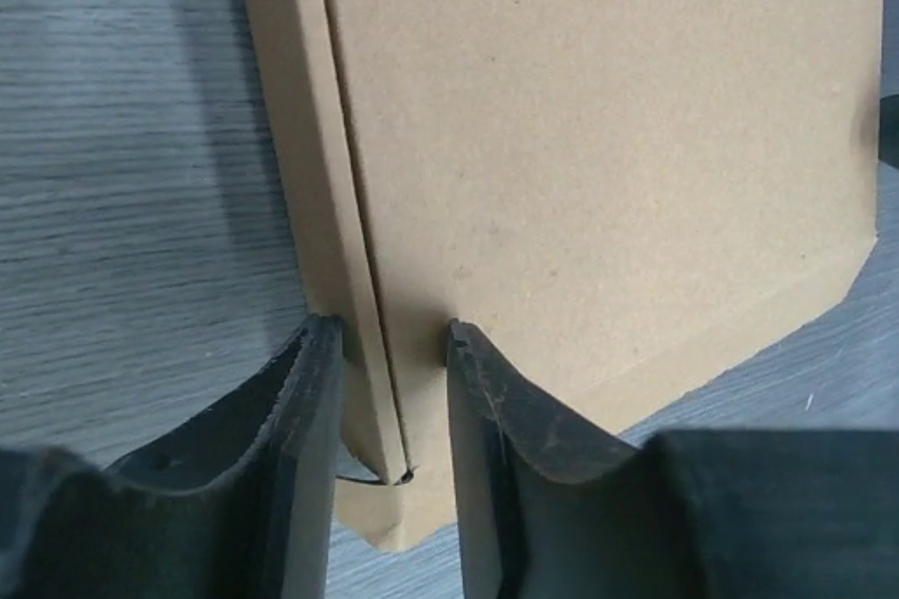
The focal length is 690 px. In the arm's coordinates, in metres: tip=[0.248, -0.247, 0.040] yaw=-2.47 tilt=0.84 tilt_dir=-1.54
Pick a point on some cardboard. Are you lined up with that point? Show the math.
Cardboard: pixel (571, 60)
Where the gripper would land if lowered vertically: (392, 335)
Offset right in the picture: about 0.047 m
Offset up in the picture: about 0.058 m
Picture right, in the arm's axes = (cos(yaw), sin(yaw)) = (cos(-2.47), sin(-2.47)) = (-0.783, -0.622)
Picture up, in the arm's axes = (-sin(yaw), cos(yaw)) = (0.622, -0.783)
Move = offset right * picture right + offset up * picture up = 0.047 * (-0.783, -0.622) + 0.058 * (0.622, -0.783) = (-0.001, -0.075) m
Goal = tip + move = (0.248, -0.247) + (-0.001, -0.075) = (0.247, -0.322) m
Distance to move = sqrt((-0.001)^2 + (-0.075)^2) = 0.075 m
Lined up (within 0.02 m)? 0.075 >= 0.02, so no
